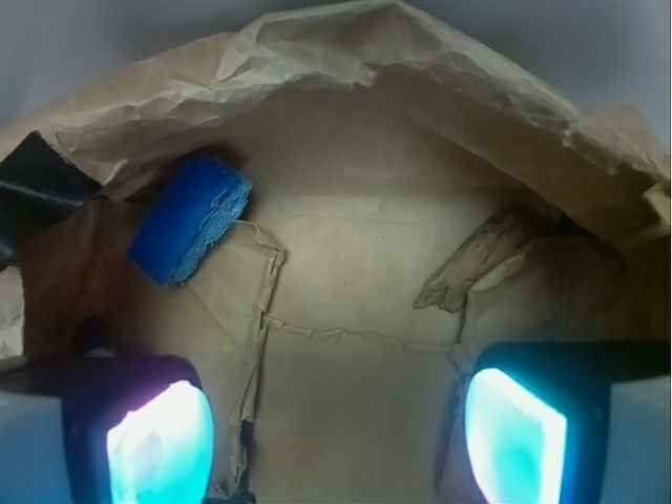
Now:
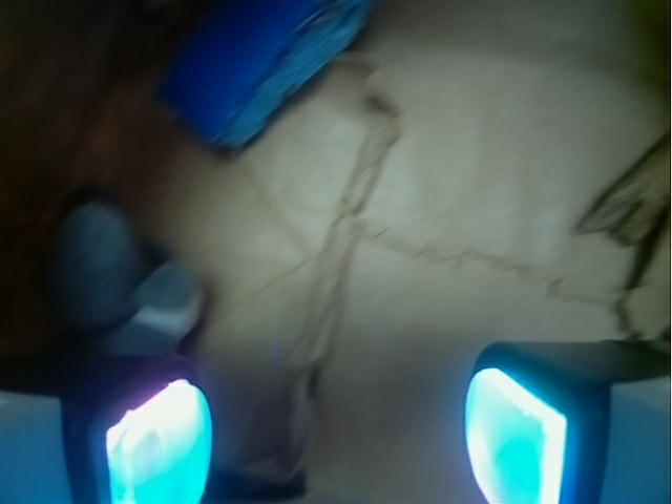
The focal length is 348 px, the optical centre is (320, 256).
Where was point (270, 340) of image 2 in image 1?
[220, 406]
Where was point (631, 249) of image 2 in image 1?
[456, 315]
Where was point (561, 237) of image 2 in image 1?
[404, 313]
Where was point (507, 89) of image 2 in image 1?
[356, 217]
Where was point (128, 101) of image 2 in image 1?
[108, 253]
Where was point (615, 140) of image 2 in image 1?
[436, 240]
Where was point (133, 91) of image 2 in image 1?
[111, 246]
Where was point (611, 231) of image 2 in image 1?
[439, 304]
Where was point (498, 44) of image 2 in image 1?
[345, 188]
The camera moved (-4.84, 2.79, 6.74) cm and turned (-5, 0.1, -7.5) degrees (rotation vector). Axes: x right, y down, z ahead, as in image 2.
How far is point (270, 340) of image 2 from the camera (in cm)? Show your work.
Same point in image 1: (220, 406)
Lens distortion: small
Without the rotation = (220, 406) rotated by (5, -0.1, 7.5) degrees = (206, 358)
Parallax in x = 206 − 270 = -64 px
Pixels from centre = 206 − 320 = -114 px
Depth = (focal length × move right − pixels from centre × move ahead) / parallax = (348 × (-4.84) − (-114) × 6.74) / (-64) = (-1684.32 − (-768.36)) / (-64) = -915.96 / (-64) = 14.3 cm
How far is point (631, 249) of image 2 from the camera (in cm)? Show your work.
Same point in image 1: (456, 315)
Lens distortion: too large to triangulate
Depth by eye ≈ 12.3 cm
